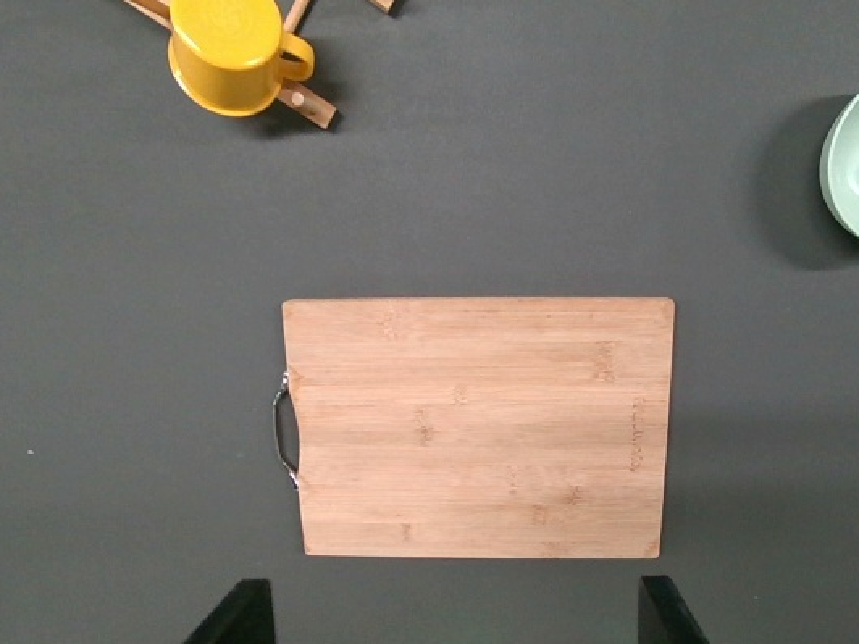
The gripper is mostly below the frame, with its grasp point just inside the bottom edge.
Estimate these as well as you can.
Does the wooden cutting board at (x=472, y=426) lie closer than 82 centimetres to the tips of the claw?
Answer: yes
